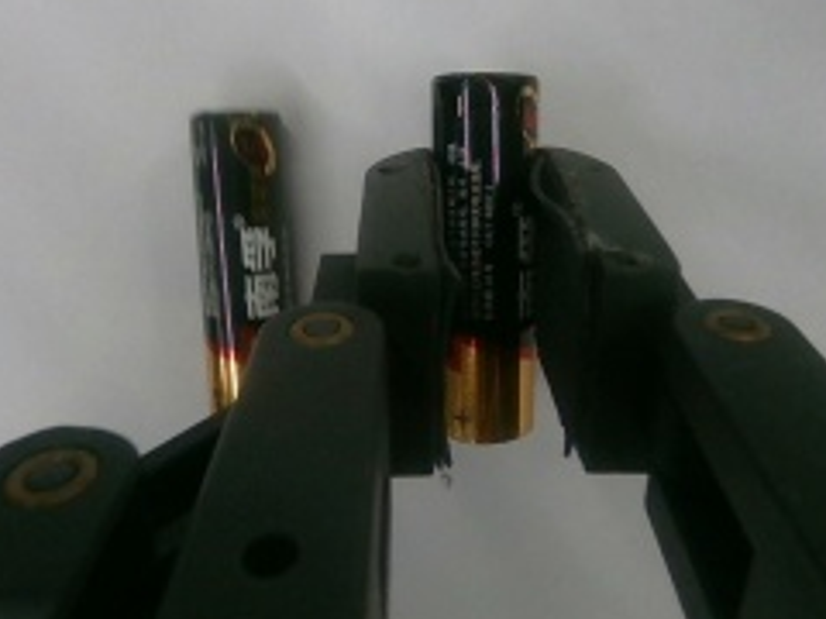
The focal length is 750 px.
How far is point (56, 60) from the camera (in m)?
0.128
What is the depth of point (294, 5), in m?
0.121
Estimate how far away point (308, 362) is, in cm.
7.0
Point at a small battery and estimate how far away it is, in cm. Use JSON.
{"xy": [246, 232], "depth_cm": 11.2}
